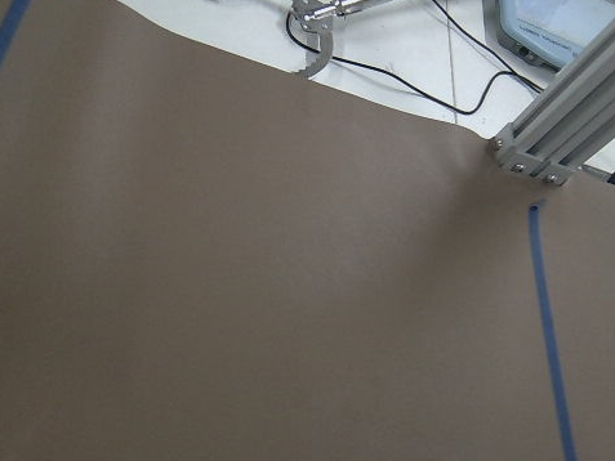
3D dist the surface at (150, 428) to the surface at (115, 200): 13.5 cm
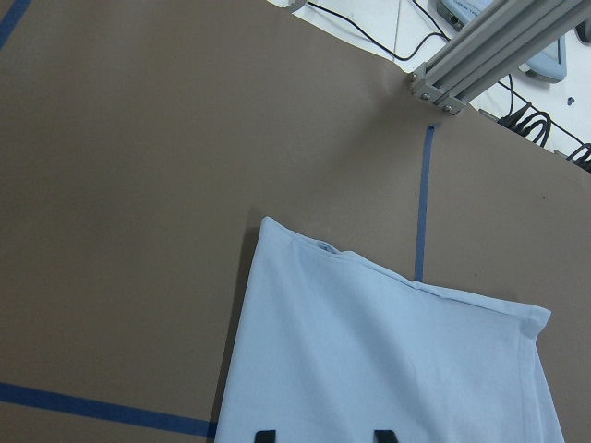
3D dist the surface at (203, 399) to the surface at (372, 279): 17.8 cm
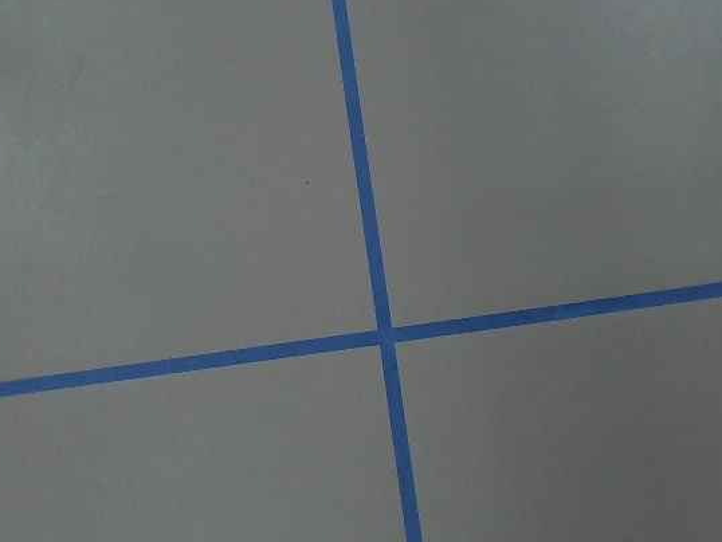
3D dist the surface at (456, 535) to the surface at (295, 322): 17.6 cm
